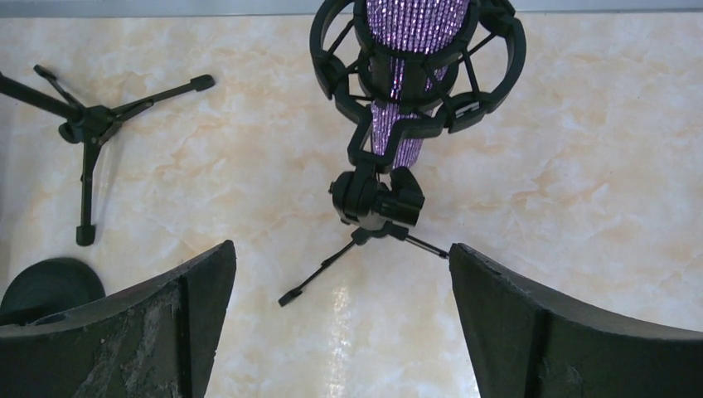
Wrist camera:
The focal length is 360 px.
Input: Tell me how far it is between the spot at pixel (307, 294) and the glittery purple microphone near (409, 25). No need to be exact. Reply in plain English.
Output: approx 10 inches
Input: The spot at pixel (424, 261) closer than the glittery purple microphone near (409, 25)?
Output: no
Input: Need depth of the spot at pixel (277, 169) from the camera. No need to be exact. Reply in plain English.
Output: Close to 14 inches.
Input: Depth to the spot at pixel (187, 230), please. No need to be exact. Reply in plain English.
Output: I'd estimate 14 inches.
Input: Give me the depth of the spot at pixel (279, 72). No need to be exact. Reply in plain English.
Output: Roughly 14 inches from the viewpoint.
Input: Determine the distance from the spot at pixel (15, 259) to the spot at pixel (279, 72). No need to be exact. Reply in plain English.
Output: About 14 inches.
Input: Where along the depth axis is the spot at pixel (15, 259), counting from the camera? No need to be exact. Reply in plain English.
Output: 15 inches or so.
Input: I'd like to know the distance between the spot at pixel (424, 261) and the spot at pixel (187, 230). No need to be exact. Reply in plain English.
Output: It comes to 9 inches.
